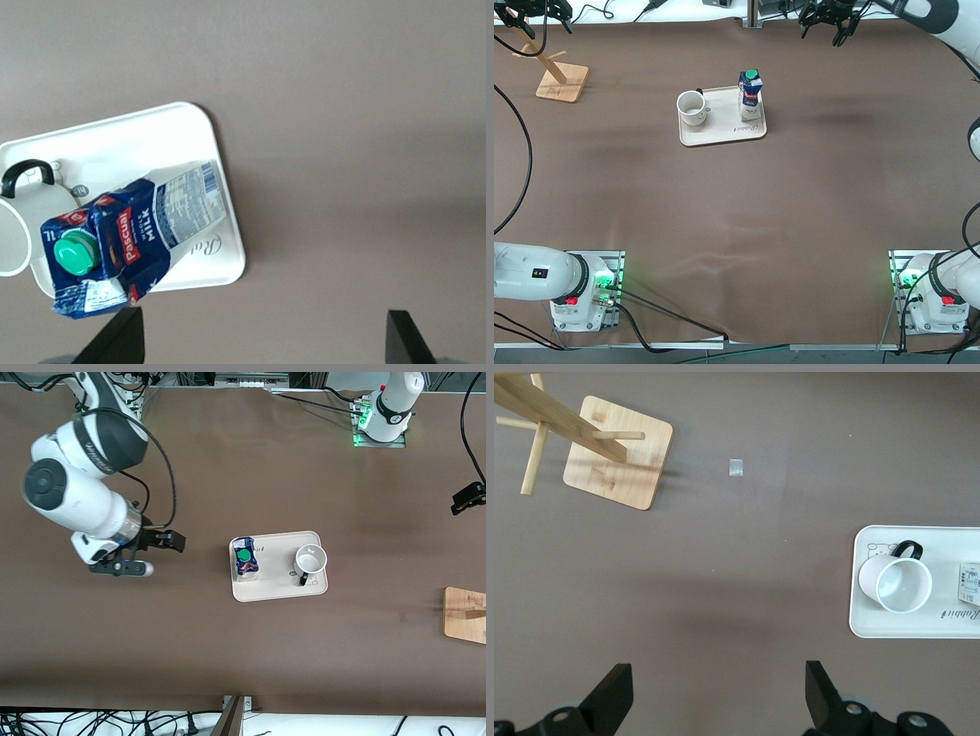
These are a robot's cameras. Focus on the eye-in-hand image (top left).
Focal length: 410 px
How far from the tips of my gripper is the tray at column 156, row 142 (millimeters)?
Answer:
approximately 360 mm
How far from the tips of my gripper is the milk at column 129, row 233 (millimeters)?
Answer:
approximately 210 mm
